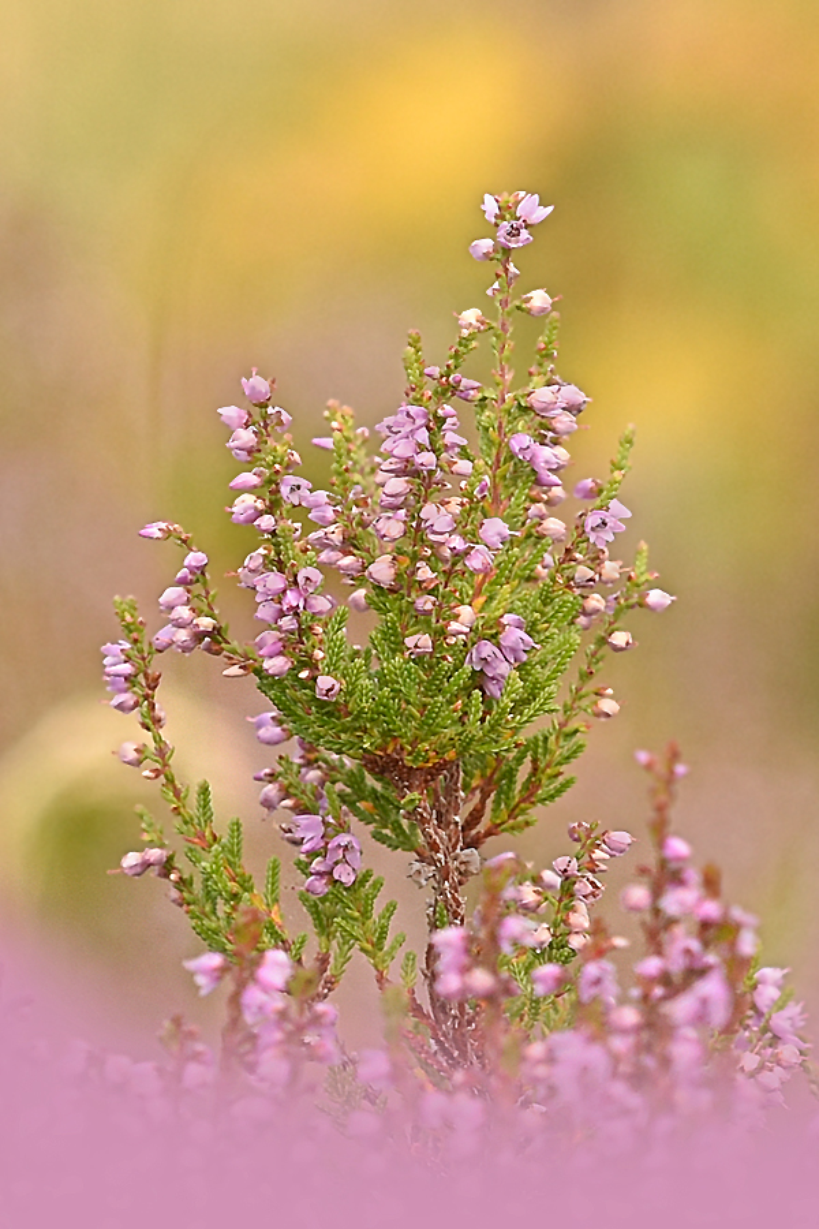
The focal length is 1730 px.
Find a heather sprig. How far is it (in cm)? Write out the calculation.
Location: (438, 753)
Endpoints: (486, 200), (507, 1101)
Span in the image = √((507 − 486)² + (1101 − 200)²) = 901 px
True span ≈ 12.0 cm
Distance = focal length × true span / span in the image = 1730 × 12.0 / 901 = 23.0 cm
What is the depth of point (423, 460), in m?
0.215
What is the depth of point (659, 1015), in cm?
19.2
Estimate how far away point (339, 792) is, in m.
0.248
